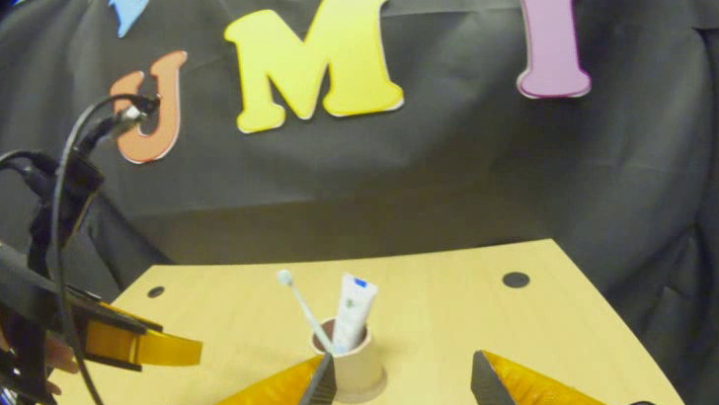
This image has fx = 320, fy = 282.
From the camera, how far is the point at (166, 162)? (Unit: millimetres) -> 680 mm, roughly.
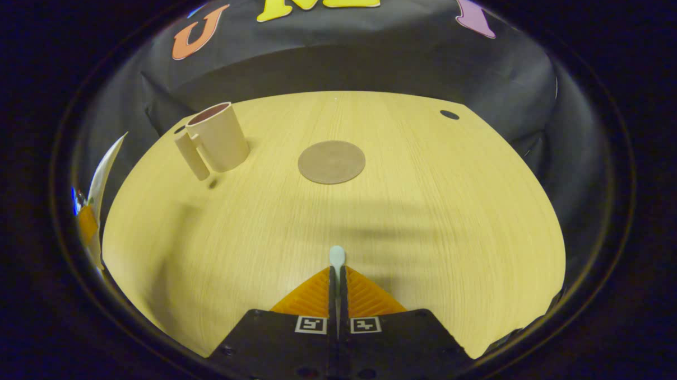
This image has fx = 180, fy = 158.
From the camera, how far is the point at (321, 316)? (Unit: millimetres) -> 72 mm, roughly.
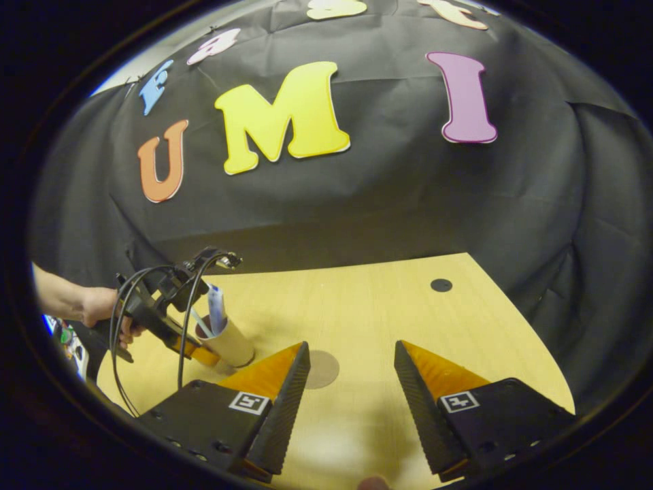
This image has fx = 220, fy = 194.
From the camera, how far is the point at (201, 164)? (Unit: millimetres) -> 534 mm, roughly.
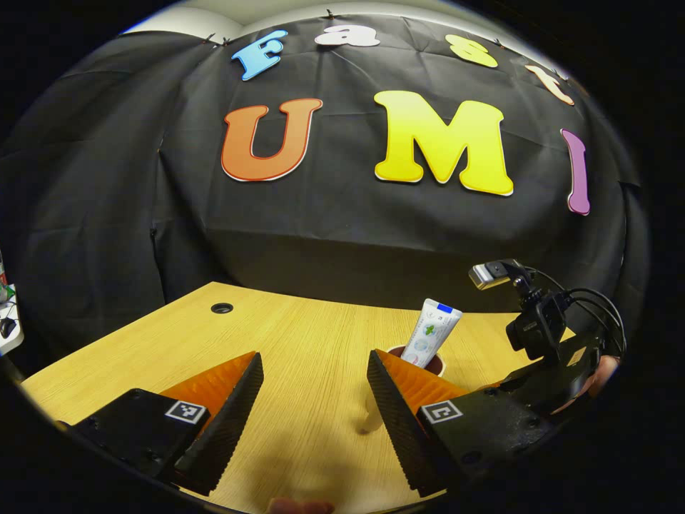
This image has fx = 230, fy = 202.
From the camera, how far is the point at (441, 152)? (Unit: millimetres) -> 440 mm, roughly.
